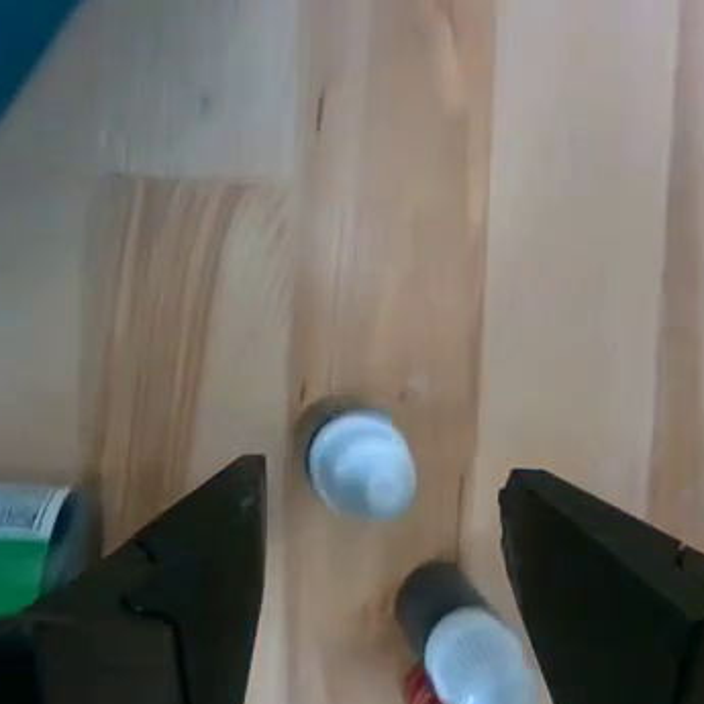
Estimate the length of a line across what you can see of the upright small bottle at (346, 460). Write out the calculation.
Real span: about 2.3 cm
Endpoints: (305, 460), (413, 460)
Span in the image = 413 - 305 = 108 px
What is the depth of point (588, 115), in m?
0.149
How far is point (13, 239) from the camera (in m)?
0.134
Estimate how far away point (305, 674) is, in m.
0.151
